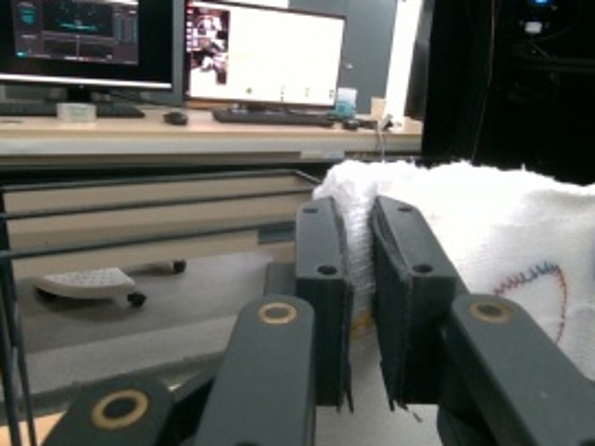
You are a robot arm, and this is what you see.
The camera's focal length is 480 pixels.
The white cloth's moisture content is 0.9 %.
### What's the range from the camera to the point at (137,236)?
About 1.5m

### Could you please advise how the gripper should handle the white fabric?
Pinch a fold of it firmly and lift slowly so that it doesn't slip or snag on anything nearby.

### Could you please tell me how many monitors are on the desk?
Two monitors.

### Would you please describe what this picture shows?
A dark robotic gripper is next to a white cloth with coloured stitching and a black wire frame, with a desk holding computer screens in the background.

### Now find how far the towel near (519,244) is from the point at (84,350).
About 1.7m

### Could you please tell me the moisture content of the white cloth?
The white cloth's moisture content is 0.9 %.

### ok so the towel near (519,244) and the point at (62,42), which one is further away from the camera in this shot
The point at (62,42)

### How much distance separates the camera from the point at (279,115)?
About 1.8m

